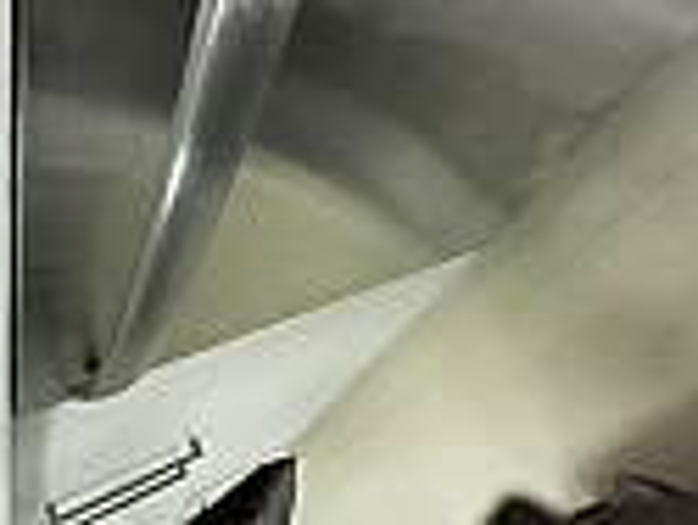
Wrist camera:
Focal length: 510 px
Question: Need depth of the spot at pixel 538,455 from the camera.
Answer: 100.9 centimeters

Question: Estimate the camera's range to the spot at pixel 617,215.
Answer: 81.0 centimeters

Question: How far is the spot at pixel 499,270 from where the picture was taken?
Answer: 99.5 centimeters

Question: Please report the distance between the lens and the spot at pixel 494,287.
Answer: 101.2 centimeters

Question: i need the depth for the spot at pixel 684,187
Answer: 72.4 centimeters

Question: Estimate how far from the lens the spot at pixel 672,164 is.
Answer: 74.2 centimeters

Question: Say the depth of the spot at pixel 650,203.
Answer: 77.1 centimeters

